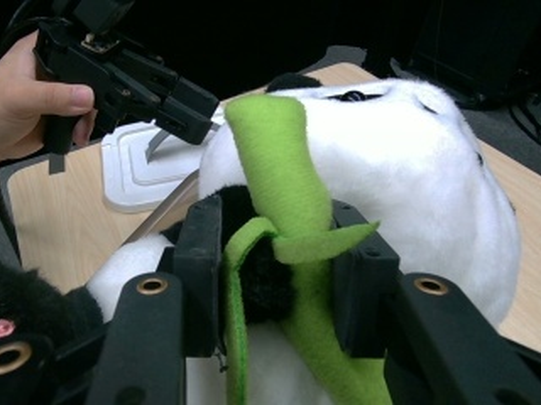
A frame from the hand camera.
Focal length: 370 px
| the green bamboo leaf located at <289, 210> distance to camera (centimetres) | 9 |
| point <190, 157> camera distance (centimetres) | 49 |
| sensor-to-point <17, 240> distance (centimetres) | 39 |
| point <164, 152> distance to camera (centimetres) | 49 |
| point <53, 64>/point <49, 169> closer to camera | point <53, 64> |
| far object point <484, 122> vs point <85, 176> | point <484, 122> |
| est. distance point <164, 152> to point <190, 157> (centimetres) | 4 |
